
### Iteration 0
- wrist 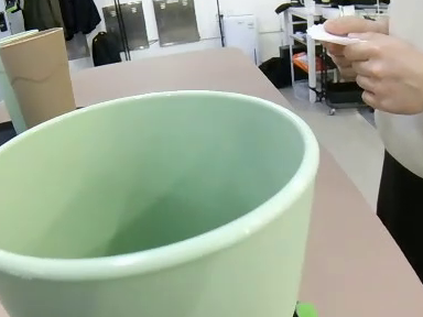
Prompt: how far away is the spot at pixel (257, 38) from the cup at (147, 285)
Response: My estimate is 4.227 meters.

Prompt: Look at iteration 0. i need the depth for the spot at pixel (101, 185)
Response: Depth: 0.116 meters.

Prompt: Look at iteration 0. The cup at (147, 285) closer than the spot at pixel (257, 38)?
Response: Yes.


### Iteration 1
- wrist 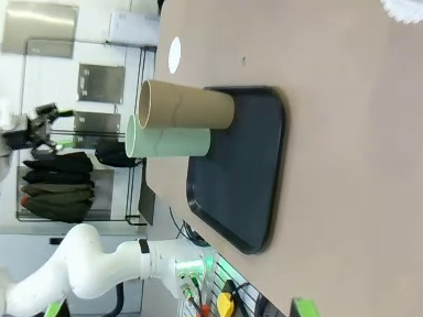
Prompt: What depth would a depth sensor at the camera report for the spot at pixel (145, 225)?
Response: Looks like 4.560 meters.

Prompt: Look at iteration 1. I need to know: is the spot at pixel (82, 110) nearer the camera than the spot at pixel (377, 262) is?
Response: No.

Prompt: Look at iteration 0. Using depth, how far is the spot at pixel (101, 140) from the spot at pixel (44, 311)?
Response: I'd say 0.062 meters.

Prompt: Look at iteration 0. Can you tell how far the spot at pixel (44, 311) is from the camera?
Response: Depth: 0.059 meters.

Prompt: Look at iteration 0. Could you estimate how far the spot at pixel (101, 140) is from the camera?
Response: The depth is 0.112 meters.

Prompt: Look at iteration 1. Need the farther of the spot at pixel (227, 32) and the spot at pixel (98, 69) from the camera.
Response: The spot at pixel (98, 69) is further away.

